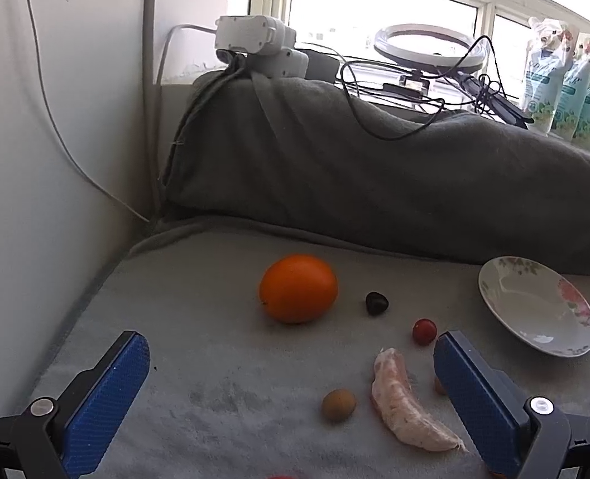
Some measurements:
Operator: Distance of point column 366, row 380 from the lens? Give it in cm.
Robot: 27.3 cm, roughly.
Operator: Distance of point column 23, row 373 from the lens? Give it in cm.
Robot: 21.9 cm, roughly.
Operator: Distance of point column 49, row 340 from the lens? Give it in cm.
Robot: 26.1 cm, roughly.
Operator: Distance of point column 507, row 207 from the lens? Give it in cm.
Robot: 37.8 cm, roughly.
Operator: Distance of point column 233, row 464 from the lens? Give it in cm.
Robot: 19.8 cm, roughly.
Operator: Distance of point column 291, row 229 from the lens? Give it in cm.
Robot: 44.8 cm, roughly.
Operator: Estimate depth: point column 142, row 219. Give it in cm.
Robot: I'd estimate 42.8 cm.
